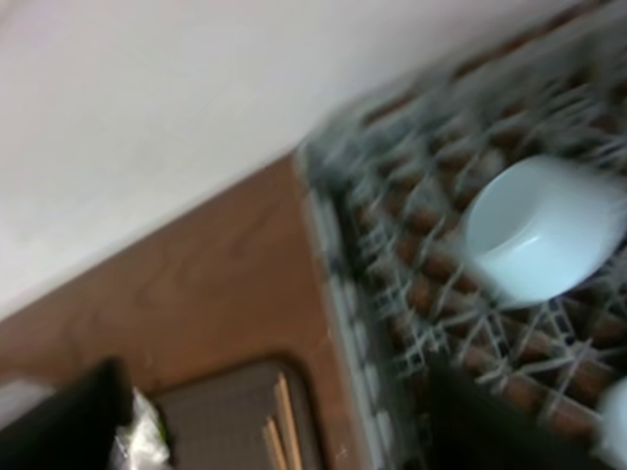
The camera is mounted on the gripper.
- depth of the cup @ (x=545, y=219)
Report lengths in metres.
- 0.296 m
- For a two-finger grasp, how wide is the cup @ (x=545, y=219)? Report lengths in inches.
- 4.3 in
